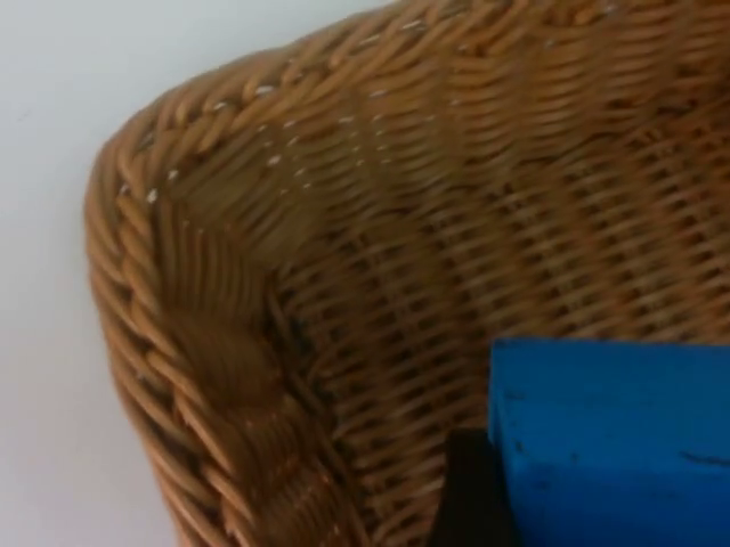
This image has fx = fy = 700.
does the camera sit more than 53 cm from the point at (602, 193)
No
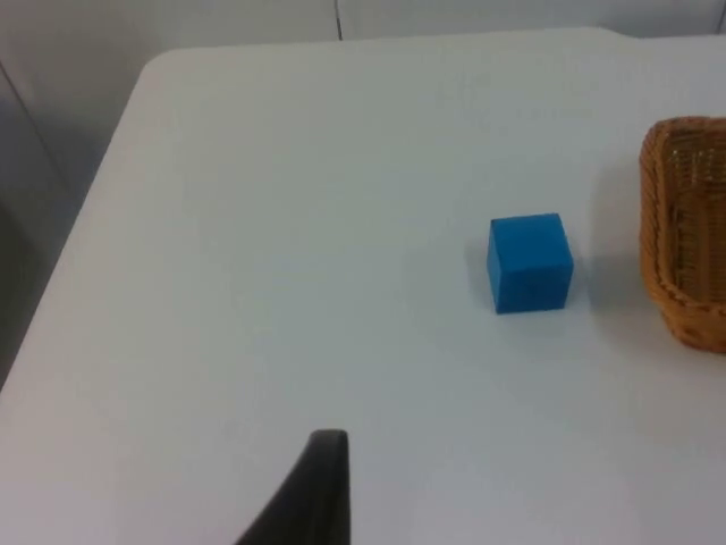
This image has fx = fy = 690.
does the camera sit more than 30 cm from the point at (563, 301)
Yes
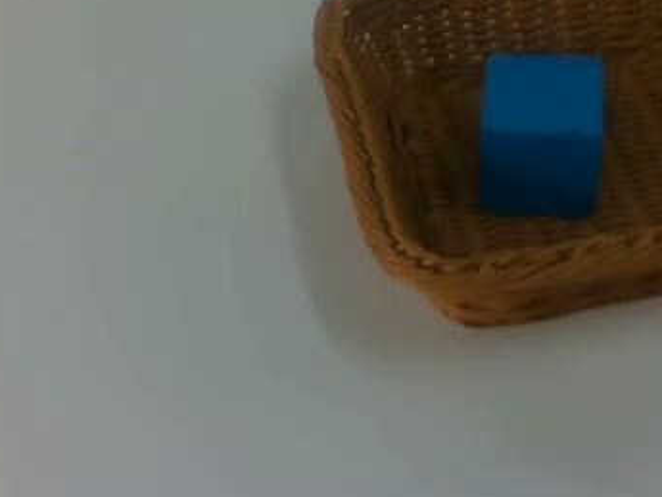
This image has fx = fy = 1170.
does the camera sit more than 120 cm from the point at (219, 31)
No
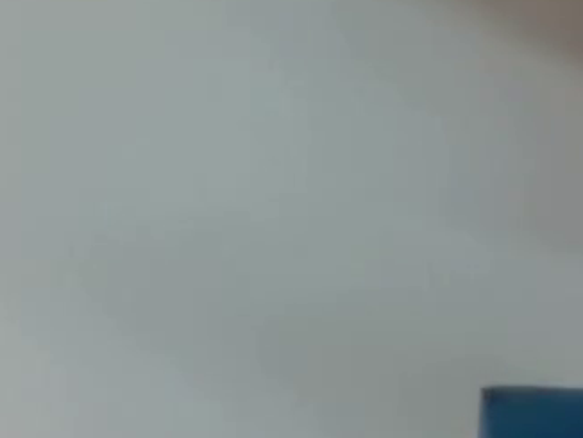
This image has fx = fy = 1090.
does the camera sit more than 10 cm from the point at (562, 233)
Yes
